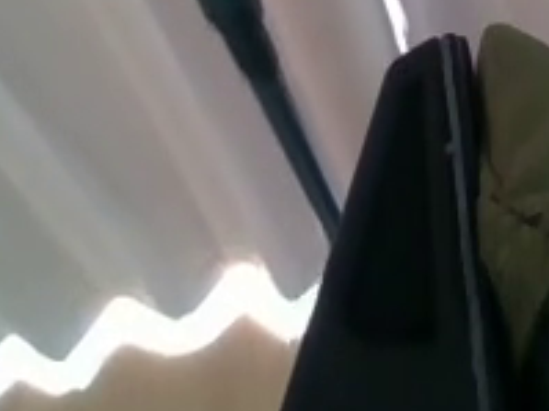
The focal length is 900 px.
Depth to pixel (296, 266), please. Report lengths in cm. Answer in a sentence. The distance between the lens and pixel (296, 266) is 123.3 cm.
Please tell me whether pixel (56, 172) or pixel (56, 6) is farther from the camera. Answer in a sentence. Between pixel (56, 172) and pixel (56, 6), the more distant from the lens is pixel (56, 172).
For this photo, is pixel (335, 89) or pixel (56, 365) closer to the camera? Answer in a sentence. Checking pixel (335, 89) against pixel (56, 365), the one with less depth is pixel (335, 89).
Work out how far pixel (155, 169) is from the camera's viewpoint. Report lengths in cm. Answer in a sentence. In this image, the depth of pixel (155, 169) is roughly 109.4 cm.
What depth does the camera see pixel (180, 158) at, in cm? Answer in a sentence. From where the picture was taken, pixel (180, 158) is about 107.9 cm away.
